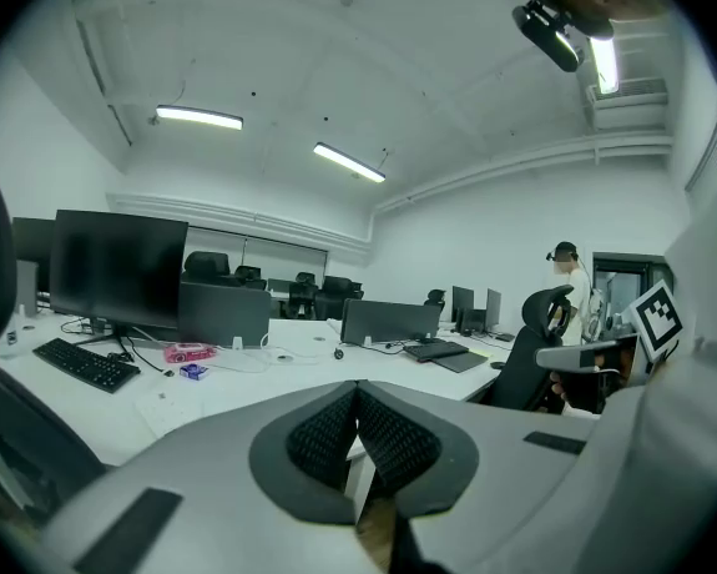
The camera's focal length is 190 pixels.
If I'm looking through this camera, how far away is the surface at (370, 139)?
2.539m, roughly.

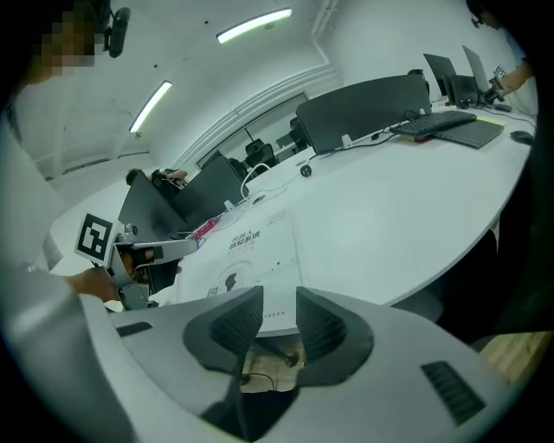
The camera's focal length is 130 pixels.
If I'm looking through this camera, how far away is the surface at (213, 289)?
0.228m, roughly.

